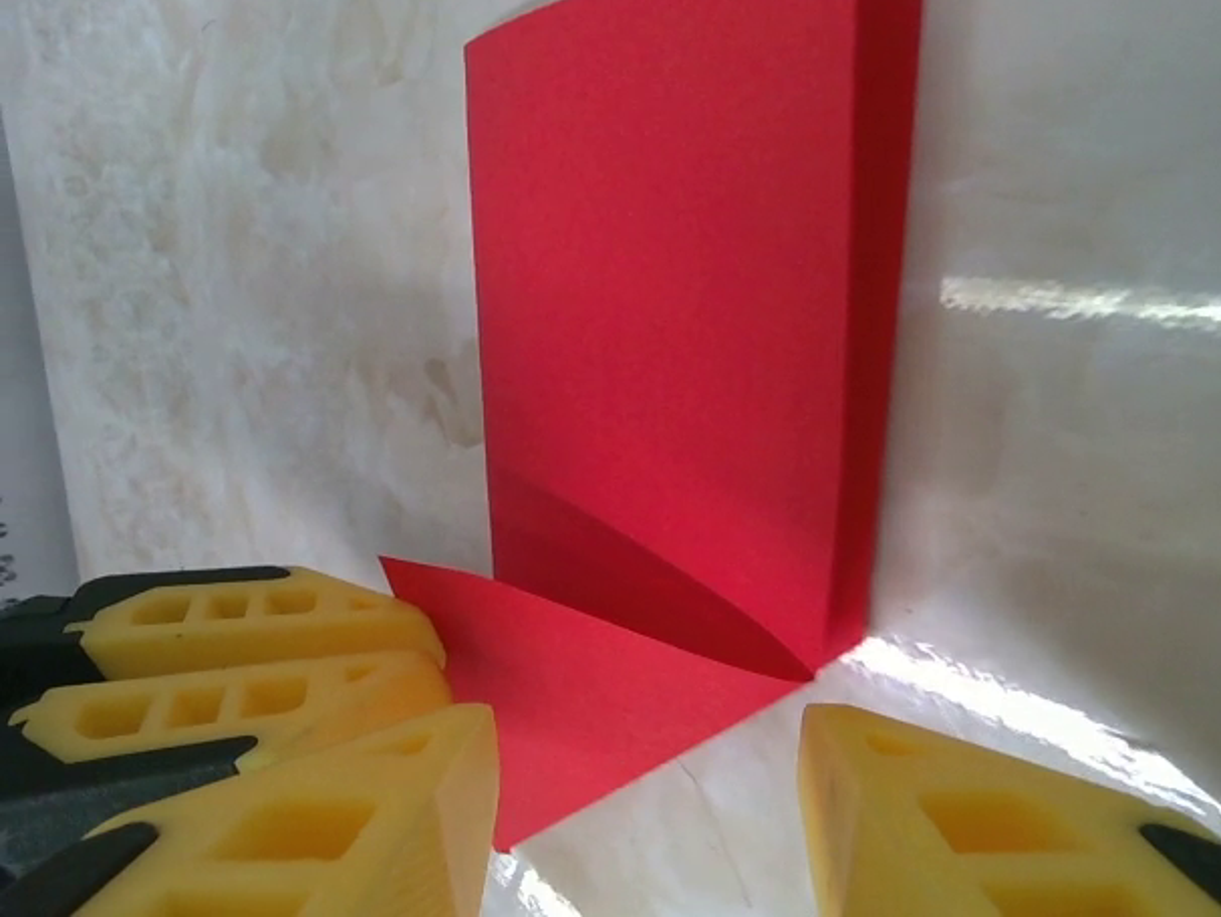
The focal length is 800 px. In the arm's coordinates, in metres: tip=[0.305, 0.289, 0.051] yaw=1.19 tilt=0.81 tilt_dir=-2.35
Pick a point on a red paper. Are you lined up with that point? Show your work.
Red paper: at (692, 129)
Where the gripper would land if it went straight down: (817, 648)
Offset right in the picture: about -0.022 m
Offset up in the picture: about 0.076 m
Picture right, in the arm's axes = (cos(yaw), sin(yaw)) = (cos(1.19), sin(1.19)) = (0.372, 0.928)
Picture up, in the arm's axes = (-sin(yaw), cos(yaw)) = (-0.928, 0.372)
Move = offset right * picture right + offset up * picture up = -0.022 * (0.372, 0.928) + 0.076 * (-0.928, 0.372) = (-0.079, 0.008) m
Goal = tip + move = (0.305, 0.289) + (-0.079, 0.008) = (0.226, 0.297) m
Distance to move = sqrt((-0.079)^2 + 0.008^2) = 0.079 m
Lined up (within 0.02 m)? 0.079 >= 0.02, so no
